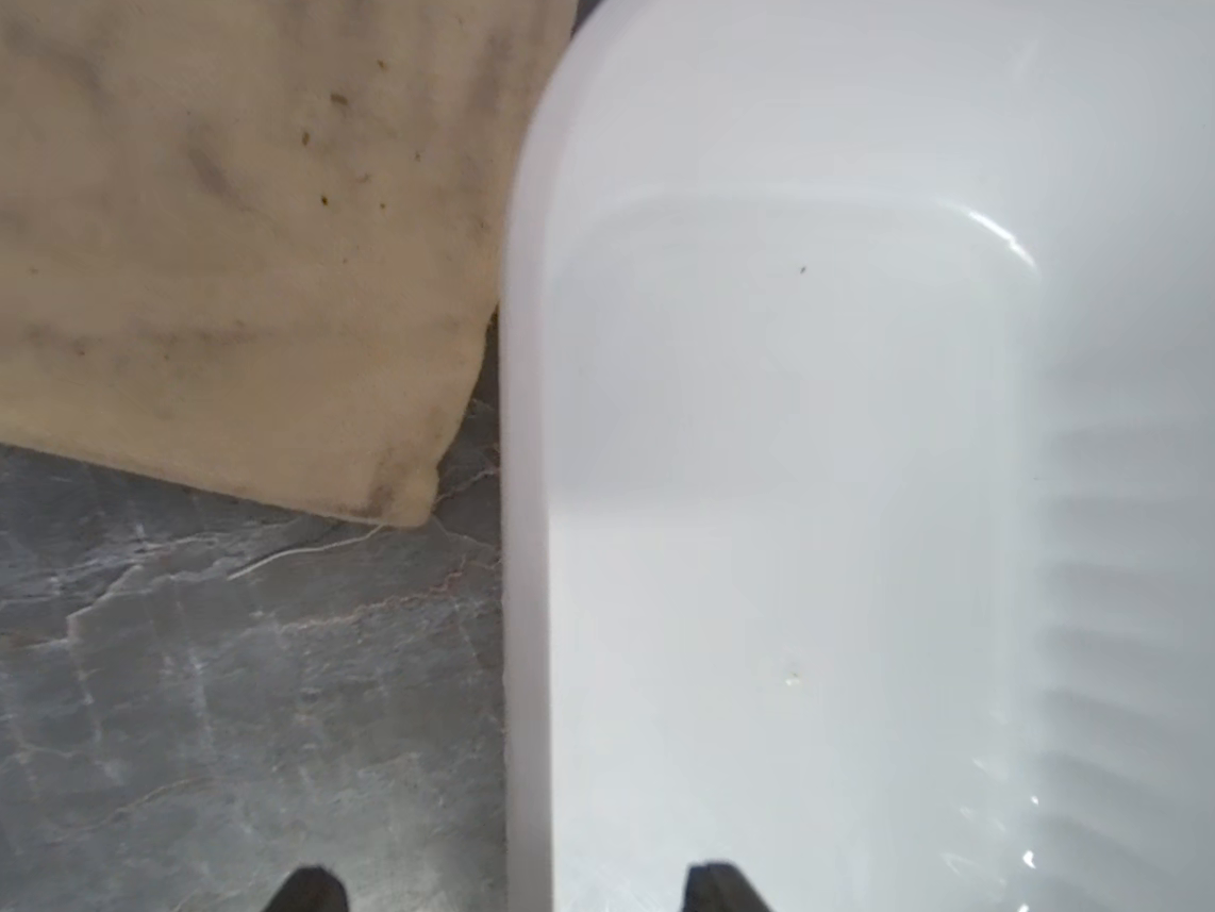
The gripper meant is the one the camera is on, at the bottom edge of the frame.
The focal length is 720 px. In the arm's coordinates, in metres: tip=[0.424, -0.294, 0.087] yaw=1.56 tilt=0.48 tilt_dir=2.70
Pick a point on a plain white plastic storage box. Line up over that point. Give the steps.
Plain white plastic storage box: pixel (972, 310)
Spot straight below the gripper: (437, 731)
Gap right in the picture ≈ 0.128 m
Gap up in the picture ≈ 0.090 m
Picture right, in the arm's axes = (cos(yaw), sin(yaw)) = (cos(1.56), sin(1.56)) = (0.011, 1.000)
Picture up, in the arm's axes = (-sin(yaw), cos(yaw)) = (-1.000, 0.011)
Move = gap right * picture right + gap up * picture up = 0.128 * (0.011, 1.000) + 0.090 * (-1.000, 0.011) = (-0.089, 0.129) m
Target = tip + move = (0.424, -0.294) + (-0.089, 0.129) = (0.335, -0.165) m
Length of the move = sqrt((-0.089)^2 + 0.129^2) = 0.157 m
Already lined up (within 0.02 m)? 0.157 >= 0.02, so no
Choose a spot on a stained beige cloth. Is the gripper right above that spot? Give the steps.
Stained beige cloth: pixel (149, 105)
Spot straight below the gripper: (437, 731)
Gap right in the picture ≈ -0.055 m
Gap up in the picture ≈ 0.119 m
Picture right, in the arm's axes = (cos(yaw), sin(yaw)) = (cos(1.56), sin(1.56)) = (0.011, 1.000)
Picture up, in the arm's axes = (-sin(yaw), cos(yaw)) = (-1.000, 0.011)
Move = gap right * picture right + gap up * picture up = -0.055 * (0.011, 1.000) + 0.119 * (-1.000, 0.011) = (-0.120, -0.054) m
Target = tip + move = (0.424, -0.294) + (-0.120, -0.054) = (0.304, -0.348) m
Length of the move = sqrt((-0.120)^2 + (-0.054)^2) = 0.132 m
Lined up (within 0.02 m)? 0.132 >= 0.02, so no
